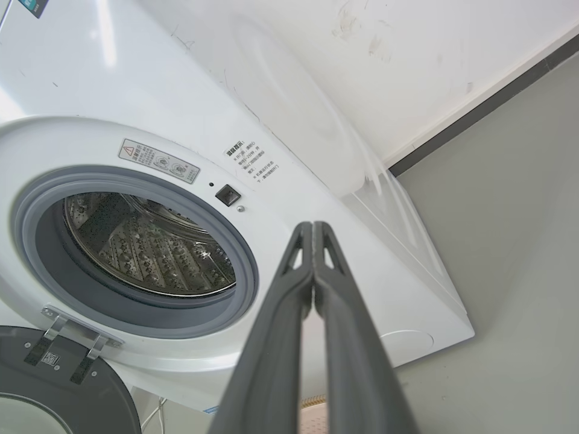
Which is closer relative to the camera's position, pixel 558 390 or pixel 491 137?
pixel 558 390

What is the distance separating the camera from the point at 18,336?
47.4cm

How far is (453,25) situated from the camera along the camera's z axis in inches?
27.67

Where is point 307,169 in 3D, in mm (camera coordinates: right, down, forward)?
(19, -50, 310)

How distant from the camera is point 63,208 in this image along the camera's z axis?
0.479m

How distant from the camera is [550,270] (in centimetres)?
47.3

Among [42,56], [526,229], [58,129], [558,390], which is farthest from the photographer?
[526,229]

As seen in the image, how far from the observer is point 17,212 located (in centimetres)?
39.1

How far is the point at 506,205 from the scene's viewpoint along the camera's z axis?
609 millimetres

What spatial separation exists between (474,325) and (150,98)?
60.5 centimetres

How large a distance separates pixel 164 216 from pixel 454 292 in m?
0.766

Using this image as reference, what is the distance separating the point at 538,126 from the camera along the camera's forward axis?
2.178ft

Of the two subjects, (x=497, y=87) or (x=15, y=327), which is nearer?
(x=15, y=327)

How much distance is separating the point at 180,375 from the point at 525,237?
2.369 ft

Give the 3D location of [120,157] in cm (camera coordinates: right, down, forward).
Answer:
(-18.4, -6.6, 33.5)

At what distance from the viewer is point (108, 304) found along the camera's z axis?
0.536 meters

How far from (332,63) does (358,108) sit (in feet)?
0.475

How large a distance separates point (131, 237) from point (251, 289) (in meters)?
0.476

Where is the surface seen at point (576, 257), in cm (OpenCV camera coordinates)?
(47.8, 6.8, 45.4)

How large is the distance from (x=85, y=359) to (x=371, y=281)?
497mm

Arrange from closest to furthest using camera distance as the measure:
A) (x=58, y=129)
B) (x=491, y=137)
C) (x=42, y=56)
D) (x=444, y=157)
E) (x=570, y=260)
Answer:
1. (x=42, y=56)
2. (x=58, y=129)
3. (x=570, y=260)
4. (x=491, y=137)
5. (x=444, y=157)

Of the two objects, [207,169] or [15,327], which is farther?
[15,327]

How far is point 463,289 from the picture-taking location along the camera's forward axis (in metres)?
0.576
